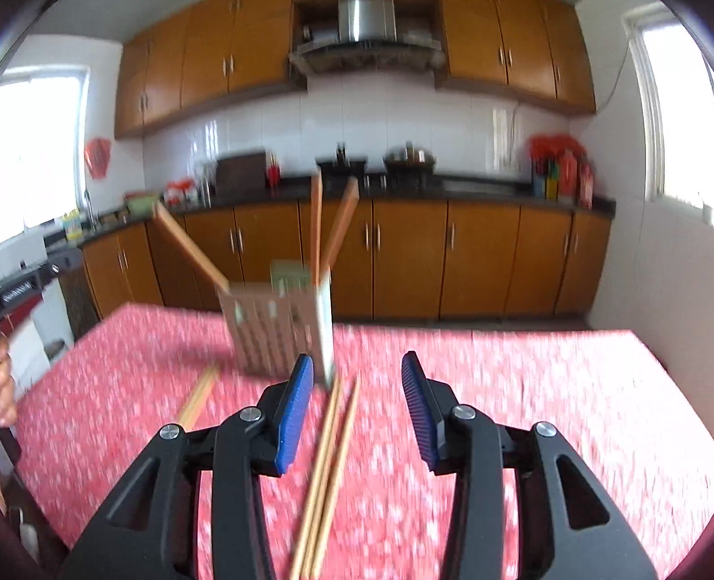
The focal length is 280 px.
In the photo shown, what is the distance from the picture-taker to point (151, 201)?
1.743m

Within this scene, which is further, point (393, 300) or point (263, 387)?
point (393, 300)

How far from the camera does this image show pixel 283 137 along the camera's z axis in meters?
1.752

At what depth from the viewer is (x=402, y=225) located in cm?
139.1

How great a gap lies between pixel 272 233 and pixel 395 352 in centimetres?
122.8

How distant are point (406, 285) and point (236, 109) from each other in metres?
1.810

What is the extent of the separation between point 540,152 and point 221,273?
2.307 m

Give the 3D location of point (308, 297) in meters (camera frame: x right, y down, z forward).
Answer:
(-0.051, 0.008, 0.291)

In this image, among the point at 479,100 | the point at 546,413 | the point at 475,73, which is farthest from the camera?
the point at 479,100

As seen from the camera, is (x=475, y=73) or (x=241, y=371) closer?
(x=241, y=371)

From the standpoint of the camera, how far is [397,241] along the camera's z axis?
1432 millimetres

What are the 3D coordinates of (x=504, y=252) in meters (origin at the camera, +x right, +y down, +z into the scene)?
(0.813, -0.208, 1.390)

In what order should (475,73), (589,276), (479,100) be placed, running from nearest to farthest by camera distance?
(475,73) < (589,276) < (479,100)

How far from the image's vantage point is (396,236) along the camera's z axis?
1.420 meters

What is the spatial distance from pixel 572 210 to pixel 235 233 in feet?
6.448

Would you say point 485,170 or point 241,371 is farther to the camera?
point 485,170

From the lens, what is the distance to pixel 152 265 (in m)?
1.612

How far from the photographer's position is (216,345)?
1.436 ft

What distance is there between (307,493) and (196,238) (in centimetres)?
168.5

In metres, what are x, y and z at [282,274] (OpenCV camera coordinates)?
(-0.097, -0.021, 0.355)

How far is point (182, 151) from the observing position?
71.85 inches

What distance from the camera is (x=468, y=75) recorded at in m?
1.164

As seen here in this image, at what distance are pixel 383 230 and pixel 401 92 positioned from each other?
1073 mm
